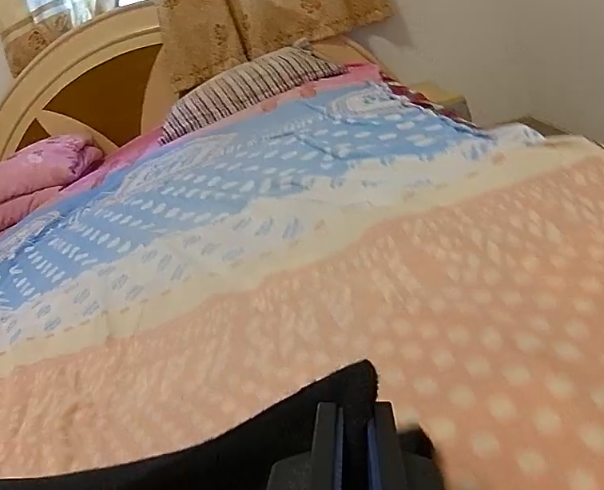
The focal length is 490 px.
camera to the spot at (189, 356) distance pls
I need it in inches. 15.0 in
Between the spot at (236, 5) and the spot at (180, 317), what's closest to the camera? the spot at (180, 317)
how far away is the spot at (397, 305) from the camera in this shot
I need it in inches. 11.6 in
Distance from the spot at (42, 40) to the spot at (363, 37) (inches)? 52.7 in
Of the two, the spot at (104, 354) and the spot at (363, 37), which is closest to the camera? the spot at (104, 354)
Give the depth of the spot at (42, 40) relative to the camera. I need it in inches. 68.4 in
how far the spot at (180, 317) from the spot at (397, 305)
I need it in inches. 9.8 in
